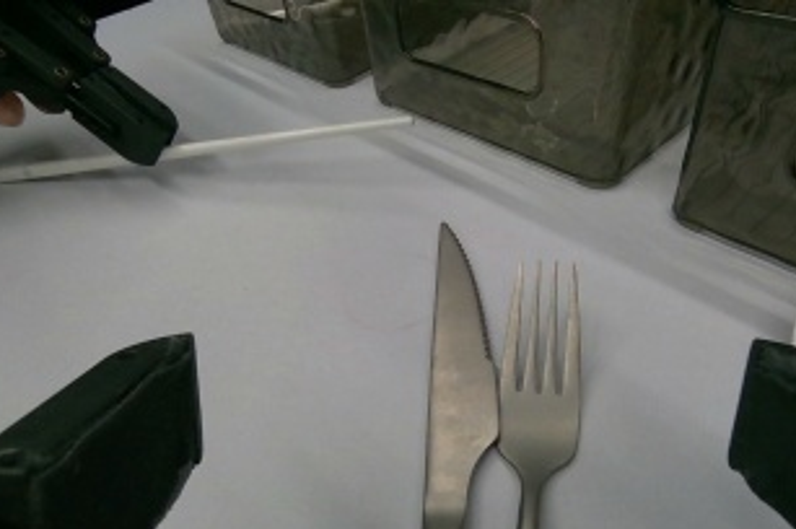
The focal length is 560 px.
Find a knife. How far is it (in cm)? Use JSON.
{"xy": [462, 431], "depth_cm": 16.1}
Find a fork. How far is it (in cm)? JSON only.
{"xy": [538, 400], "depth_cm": 16.5}
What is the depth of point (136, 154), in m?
0.265
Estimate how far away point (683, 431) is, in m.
0.153
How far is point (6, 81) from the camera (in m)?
0.244
